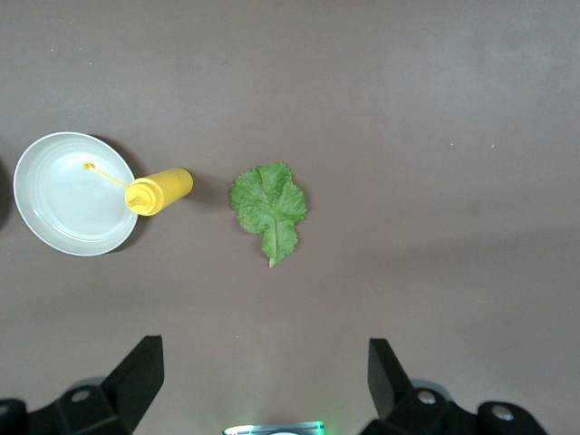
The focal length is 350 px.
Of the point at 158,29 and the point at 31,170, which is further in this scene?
the point at 31,170

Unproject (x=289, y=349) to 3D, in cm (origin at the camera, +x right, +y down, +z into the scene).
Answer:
(-0.5, 23.7, 63.7)

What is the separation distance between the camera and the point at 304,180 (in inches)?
22.31

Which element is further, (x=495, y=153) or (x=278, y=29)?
(x=495, y=153)

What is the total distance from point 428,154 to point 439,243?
150 millimetres

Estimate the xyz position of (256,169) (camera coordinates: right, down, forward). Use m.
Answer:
(-0.056, -0.080, 0.558)

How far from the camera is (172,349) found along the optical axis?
0.640m

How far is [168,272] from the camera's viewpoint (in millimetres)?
605

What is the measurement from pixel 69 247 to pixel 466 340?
70.8 centimetres

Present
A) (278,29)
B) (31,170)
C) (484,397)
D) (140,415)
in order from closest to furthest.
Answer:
1. (140,415)
2. (278,29)
3. (31,170)
4. (484,397)

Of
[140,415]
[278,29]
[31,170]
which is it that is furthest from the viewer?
[31,170]

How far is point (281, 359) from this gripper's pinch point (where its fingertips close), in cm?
51.8

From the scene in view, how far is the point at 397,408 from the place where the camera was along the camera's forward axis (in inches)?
3.99

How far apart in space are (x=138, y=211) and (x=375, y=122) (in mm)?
366

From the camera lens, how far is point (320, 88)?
53.3cm

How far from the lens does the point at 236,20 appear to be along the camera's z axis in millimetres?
512

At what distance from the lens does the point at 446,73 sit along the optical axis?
0.526 metres

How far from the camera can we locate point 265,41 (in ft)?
1.699

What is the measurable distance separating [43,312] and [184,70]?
0.495 metres

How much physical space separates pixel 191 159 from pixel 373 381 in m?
0.491

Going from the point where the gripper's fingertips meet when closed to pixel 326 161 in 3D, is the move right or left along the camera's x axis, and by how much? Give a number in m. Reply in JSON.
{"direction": "right", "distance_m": 0.066}

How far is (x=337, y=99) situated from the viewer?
0.536 meters

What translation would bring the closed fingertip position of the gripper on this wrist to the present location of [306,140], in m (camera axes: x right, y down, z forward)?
(0.034, -0.184, 0.388)

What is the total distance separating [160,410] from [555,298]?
2.477 ft

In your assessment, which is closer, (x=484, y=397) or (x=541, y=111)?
(x=541, y=111)

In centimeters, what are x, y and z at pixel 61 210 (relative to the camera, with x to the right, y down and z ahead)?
(-38.2, -1.4, 57.5)

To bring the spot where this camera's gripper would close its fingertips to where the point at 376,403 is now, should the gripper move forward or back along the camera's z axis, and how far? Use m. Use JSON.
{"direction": "back", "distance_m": 0.030}
